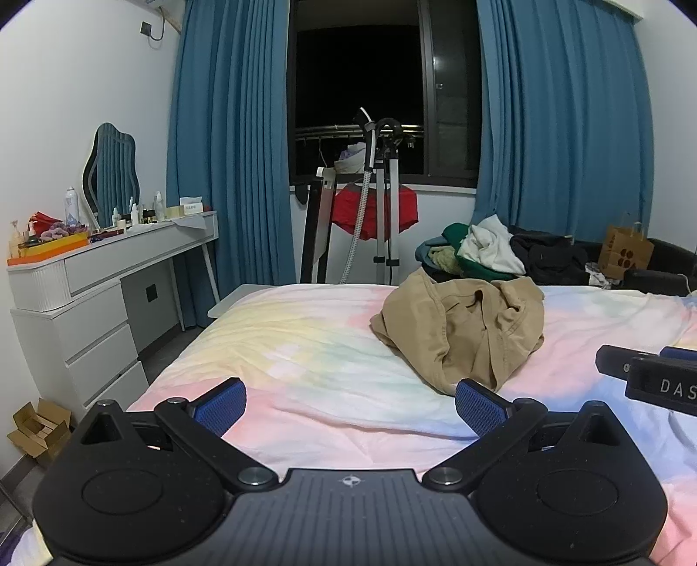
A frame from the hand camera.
Prompt: Which one is closer up, the bed near [305, 348] or the surface at [412, 97]?
Response: bed near [305, 348]

Prompt: how much further is the surface at [502, 78] than the surface at [363, 346] from the cam
[centimetres] Leave out the unit.
Response: 81

Prompt: distance camera the surface at [422, 149]
[centimetres] Leave out the unit.
Response: 176

Prompt: Let me know the depth of the surface at [568, 166]. [centimetres] Leave out the unit.
Response: 143

Prompt: I'd like the distance from the camera to the surface at [294, 26]. [centimetres] Leave out the unit.
Response: 152

Prompt: How far is the surface at [417, 32] from where the picture was taken? [centimetres] Leave out the unit.
Response: 146

